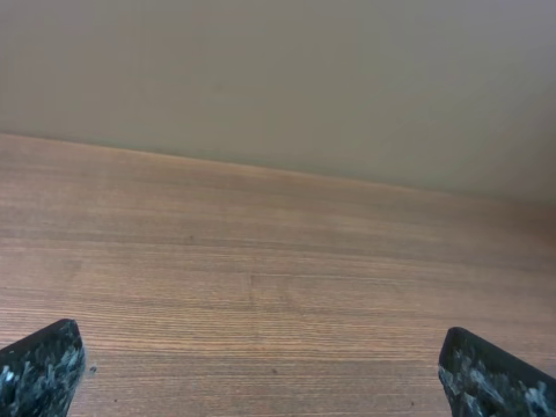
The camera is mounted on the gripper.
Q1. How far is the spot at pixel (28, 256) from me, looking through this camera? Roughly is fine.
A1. roughly 0.34 metres

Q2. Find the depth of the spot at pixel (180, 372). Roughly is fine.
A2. roughly 0.28 metres

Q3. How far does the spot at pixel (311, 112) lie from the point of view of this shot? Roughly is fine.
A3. roughly 0.62 metres

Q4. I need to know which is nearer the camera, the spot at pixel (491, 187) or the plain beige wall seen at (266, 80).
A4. the plain beige wall seen at (266, 80)

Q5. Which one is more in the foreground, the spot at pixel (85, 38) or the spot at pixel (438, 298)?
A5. the spot at pixel (438, 298)

